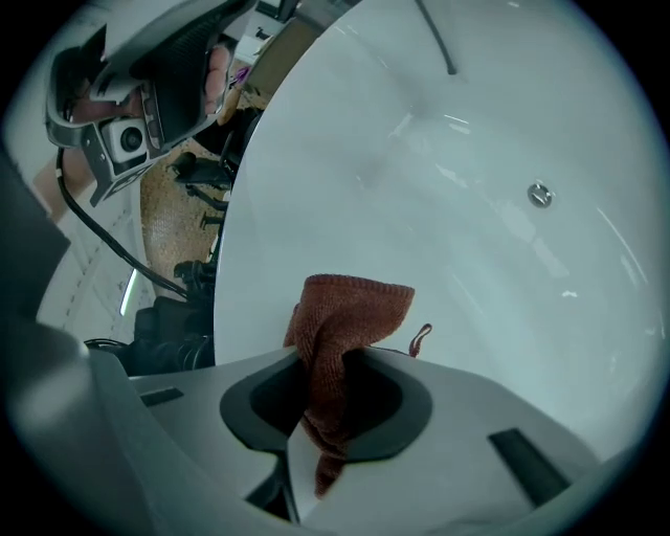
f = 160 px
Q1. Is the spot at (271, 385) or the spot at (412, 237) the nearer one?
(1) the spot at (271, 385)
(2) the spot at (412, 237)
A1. (1) the spot at (271, 385)

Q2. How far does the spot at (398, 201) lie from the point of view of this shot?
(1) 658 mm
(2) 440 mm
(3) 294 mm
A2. (2) 440 mm

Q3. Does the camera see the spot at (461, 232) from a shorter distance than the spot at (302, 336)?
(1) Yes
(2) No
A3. (2) No

